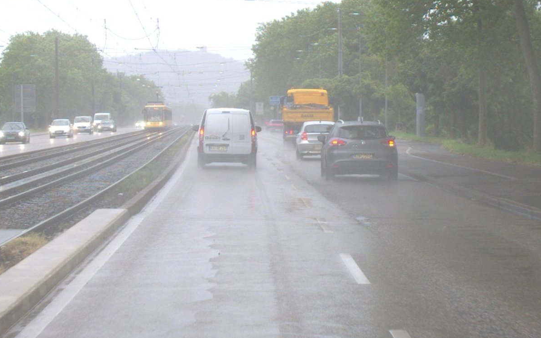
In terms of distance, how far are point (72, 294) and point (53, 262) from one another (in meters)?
1.58

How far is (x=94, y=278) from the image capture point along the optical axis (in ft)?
47.0

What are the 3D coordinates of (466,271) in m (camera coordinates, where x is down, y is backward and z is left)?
(1.02, -15.45, -1.96)

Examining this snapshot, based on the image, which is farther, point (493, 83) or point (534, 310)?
point (493, 83)

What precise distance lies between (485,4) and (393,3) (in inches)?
129

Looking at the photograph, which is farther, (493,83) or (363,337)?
(493,83)

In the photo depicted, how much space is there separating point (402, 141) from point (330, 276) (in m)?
21.0

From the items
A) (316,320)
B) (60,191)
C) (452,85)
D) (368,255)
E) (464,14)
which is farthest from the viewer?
(452,85)

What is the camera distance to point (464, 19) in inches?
2312

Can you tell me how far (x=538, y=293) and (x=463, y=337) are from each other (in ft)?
9.31

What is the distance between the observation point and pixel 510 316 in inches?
478

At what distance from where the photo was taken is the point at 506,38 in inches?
2016

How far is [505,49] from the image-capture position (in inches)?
2278

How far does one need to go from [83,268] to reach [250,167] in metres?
29.6

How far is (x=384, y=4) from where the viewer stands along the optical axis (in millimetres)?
56097

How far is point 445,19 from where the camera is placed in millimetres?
55261

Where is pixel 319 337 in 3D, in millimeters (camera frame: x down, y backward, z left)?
(1151, -10679, -337)

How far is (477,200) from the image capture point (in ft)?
93.6

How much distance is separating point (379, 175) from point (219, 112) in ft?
30.1

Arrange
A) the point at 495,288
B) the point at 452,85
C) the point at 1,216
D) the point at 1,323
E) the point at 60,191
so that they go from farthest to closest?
the point at 452,85 > the point at 60,191 > the point at 1,216 > the point at 495,288 > the point at 1,323

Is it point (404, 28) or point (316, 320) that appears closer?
point (316, 320)

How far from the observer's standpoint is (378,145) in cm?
3586

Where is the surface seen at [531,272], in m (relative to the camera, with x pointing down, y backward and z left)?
(1.02, -15.44, -2.60)
